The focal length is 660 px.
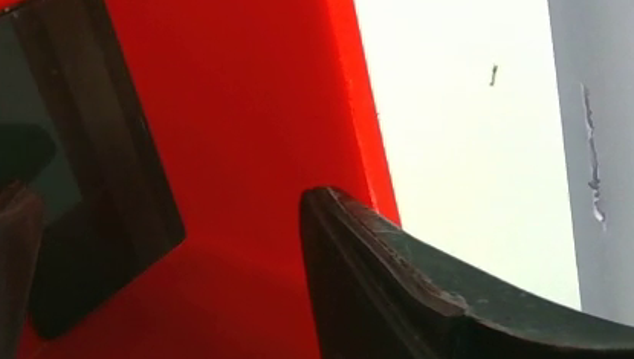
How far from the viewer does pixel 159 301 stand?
188 mm

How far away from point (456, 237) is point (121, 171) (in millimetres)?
213

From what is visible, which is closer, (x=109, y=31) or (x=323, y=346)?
(x=323, y=346)

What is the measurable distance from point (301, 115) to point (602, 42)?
34.0 cm

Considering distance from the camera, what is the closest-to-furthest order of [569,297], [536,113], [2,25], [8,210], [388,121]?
[8,210]
[2,25]
[388,121]
[536,113]
[569,297]

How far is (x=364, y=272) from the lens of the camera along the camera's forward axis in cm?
10.6

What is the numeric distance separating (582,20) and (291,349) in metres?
0.34

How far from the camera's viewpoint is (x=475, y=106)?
1.158ft

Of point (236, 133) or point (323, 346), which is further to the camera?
point (236, 133)

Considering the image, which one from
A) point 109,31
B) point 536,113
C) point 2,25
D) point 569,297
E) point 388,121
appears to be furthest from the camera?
point 569,297

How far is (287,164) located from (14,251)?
0.07 m

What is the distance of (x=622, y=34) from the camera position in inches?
16.78

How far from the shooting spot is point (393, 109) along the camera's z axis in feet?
0.97

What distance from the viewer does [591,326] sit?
75mm

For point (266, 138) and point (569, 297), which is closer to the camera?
point (266, 138)

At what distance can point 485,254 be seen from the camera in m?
0.38

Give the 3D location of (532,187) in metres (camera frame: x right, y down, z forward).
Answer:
(0.121, 0.003, 0.416)

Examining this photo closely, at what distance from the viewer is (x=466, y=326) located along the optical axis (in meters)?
0.07

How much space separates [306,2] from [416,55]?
17.9 centimetres

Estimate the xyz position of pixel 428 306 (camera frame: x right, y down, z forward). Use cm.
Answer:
(1.2, 1.5, 8.3)

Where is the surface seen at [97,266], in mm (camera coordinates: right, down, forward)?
(-63, 25, 184)

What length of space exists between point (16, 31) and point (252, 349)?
3.89 inches

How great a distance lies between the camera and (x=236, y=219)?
7.42 inches
